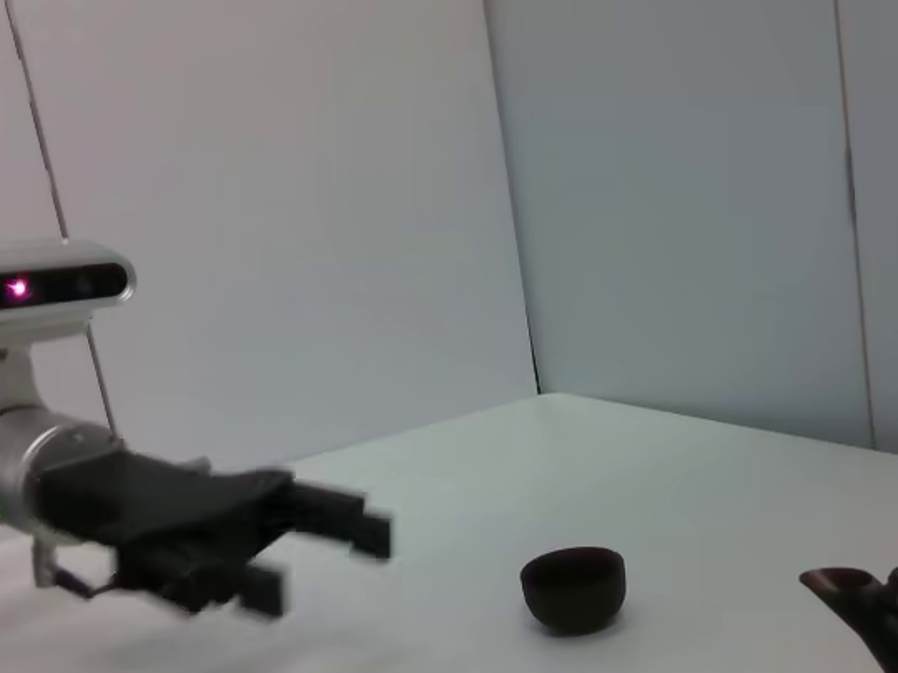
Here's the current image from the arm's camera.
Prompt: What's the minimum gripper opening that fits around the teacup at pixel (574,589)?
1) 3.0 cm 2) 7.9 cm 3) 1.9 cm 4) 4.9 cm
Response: 4) 4.9 cm

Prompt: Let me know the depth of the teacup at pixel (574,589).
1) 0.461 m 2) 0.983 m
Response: 1) 0.461 m

